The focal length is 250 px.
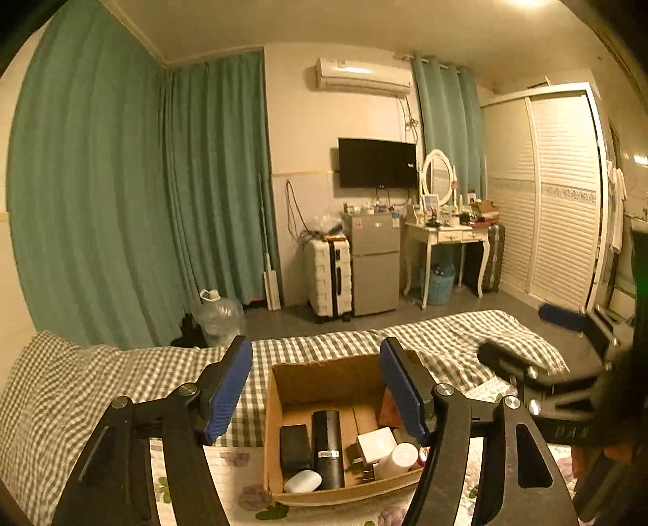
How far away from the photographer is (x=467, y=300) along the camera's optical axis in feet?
6.46

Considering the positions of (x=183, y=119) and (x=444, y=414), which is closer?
(x=444, y=414)

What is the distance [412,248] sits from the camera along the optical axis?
212.0cm

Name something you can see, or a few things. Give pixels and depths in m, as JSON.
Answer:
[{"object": "black case", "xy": [295, 447], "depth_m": 0.277}, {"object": "black cylinder", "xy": [328, 449], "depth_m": 0.289}, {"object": "white square box", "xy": [377, 444], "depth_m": 0.286}, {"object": "open cardboard box", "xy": [284, 376], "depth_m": 0.337}]

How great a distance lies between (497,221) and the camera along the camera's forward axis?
1.84 m

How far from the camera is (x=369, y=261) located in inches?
71.85

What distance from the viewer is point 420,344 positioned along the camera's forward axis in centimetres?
51.8

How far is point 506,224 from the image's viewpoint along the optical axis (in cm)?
188.7

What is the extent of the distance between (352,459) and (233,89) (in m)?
2.44

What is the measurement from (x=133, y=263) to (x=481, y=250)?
2753mm

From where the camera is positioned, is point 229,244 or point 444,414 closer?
point 444,414

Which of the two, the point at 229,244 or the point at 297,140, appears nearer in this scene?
the point at 297,140

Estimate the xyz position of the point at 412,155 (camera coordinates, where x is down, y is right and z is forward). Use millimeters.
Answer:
(-1085, 882, 1925)

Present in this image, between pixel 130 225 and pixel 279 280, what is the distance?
134.3cm

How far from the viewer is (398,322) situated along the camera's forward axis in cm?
182.8

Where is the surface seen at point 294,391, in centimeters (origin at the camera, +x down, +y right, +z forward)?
(17.7, -3.1, 35.7)

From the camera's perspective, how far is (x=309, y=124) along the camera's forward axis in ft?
5.96

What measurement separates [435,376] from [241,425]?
354 millimetres
